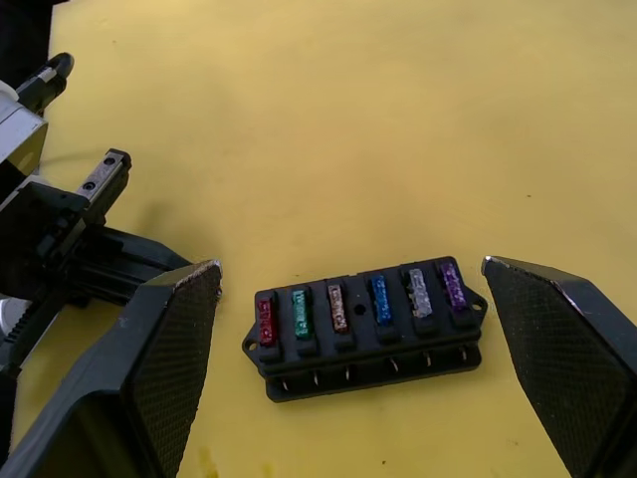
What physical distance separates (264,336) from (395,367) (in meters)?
0.056

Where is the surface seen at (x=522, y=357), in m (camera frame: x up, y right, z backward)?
(-0.027, 0.046, -0.086)

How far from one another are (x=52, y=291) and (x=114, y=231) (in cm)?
3.9

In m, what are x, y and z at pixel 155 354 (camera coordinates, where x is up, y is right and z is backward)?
(-0.020, -0.027, -0.064)

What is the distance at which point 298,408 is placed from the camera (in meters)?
0.170

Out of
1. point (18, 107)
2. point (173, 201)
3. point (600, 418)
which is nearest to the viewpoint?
point (600, 418)

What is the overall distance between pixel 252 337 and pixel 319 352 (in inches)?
1.41

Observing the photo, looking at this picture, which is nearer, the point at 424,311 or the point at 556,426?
the point at 556,426

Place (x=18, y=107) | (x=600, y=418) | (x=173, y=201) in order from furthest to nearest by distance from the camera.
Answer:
1. (x=173, y=201)
2. (x=18, y=107)
3. (x=600, y=418)

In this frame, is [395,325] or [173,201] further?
[173,201]

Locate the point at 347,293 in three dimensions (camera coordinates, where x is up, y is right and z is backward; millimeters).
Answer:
(-25, 13, -171)

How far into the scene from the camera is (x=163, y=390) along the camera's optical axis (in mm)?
67

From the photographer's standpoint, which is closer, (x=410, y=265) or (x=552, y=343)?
(x=552, y=343)

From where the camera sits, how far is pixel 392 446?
15.6cm

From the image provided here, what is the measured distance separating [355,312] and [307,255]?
5.1 cm

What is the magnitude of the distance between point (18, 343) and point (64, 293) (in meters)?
0.029

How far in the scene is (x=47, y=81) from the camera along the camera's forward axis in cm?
17.0

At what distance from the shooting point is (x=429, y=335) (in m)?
0.153

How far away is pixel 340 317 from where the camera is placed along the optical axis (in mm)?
161

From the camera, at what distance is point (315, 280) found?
0.650ft

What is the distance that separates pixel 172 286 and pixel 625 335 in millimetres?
80

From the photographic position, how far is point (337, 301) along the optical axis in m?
0.166

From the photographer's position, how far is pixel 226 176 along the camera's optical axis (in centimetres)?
24.8
